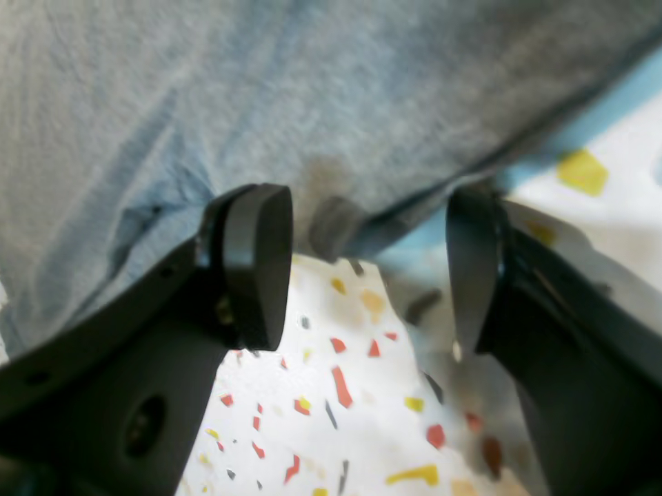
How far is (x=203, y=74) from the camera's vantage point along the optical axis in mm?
163

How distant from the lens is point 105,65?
0.248 m

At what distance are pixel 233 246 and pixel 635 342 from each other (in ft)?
0.247

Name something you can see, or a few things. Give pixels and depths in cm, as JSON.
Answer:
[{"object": "t-shirt", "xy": [267, 104], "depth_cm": 15.3}]

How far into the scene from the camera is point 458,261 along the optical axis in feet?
0.320

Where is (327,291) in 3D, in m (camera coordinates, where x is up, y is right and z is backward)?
(-0.020, -0.001, -0.173)

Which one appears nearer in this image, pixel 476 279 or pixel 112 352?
pixel 112 352

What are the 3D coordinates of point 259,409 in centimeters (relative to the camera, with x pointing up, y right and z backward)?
(-9.4, -4.1, -22.3)

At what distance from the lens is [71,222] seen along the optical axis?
0.302 m

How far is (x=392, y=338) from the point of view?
0.155 metres

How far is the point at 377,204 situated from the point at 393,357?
2.71 inches

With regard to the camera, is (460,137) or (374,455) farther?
(374,455)

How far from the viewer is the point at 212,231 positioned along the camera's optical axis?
8.5 cm

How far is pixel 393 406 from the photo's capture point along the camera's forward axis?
0.524 feet

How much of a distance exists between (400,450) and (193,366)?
11.6 cm

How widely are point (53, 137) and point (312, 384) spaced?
11.53 inches

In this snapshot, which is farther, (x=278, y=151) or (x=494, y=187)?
(x=278, y=151)

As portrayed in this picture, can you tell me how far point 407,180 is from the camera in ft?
0.383
